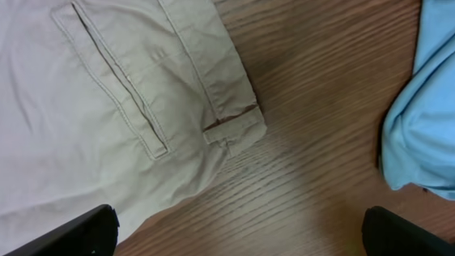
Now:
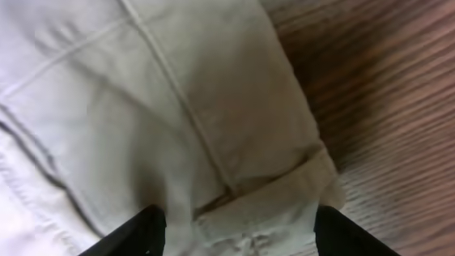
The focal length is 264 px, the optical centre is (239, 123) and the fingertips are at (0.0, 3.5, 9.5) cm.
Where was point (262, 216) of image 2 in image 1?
[231, 132]
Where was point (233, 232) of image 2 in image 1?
[219, 138]
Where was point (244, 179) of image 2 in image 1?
[224, 116]
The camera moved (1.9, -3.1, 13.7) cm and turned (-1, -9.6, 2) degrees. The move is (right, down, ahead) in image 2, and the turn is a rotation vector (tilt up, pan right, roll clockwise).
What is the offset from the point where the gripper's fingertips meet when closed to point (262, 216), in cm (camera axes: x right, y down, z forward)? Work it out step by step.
Match in image 1: (231, 132)
Lens distortion: small
Corrected for the turn = (231, 132) rotated by (1, 9.6, -2) degrees = (276, 127)
Disparity in y = 127 - 216 = -89 px
Pixels from centre = 127 - 123 = 4 px
Depth = (focal length * move down - pixels from centre * move ahead) / disparity = (264 * (-3.1) - 4 * 13.7) / (-89) = (-818.4 - 54.8) / (-89) = -873.2 / (-89) = 9.8 cm
Right of the camera = (x - centre x) * depth / focal length = (262 - 239) * 9.8 / 264 = 0.9 cm
Down from the camera = (y - centre y) * depth / focal length = (216 - 123) * 9.8 / 264 = 3.5 cm
Offset = (right, down, depth) - fingertips = (0.9, 3.5, 9.8) - (0.0, 3.5, 9.5) = (0.9, 0.0, 0.3) cm
Between the fingers? yes
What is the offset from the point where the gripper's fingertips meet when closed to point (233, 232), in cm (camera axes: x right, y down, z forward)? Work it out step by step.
Match in image 1: (219, 138)
Lens distortion: small
Corrected for the turn = (219, 138) rotated by (1, 9.6, -2) degrees = (264, 133)
Disparity in y = 133 - 232 = -99 px
Pixels from centre = 133 - 123 = 10 px
Depth = (focal length * move down - pixels from centre * move ahead) / disparity = (264 * (-3.1) - 10 * 13.7) / (-99) = (-818.4 - 137) / (-99) = -955.4 / (-99) = 9.7 cm
Right of the camera = (x - centre x) * depth / focal length = (233 - 239) * 9.7 / 264 = -0.2 cm
Down from the camera = (y - centre y) * depth / focal length = (232 - 123) * 9.7 / 264 = 4.0 cm
Offset = (right, down, depth) - fingertips = (-0.2, 4.0, 9.7) - (0.0, 3.5, 9.5) = (-0.2, 0.5, 0.2) cm
Between the fingers? yes
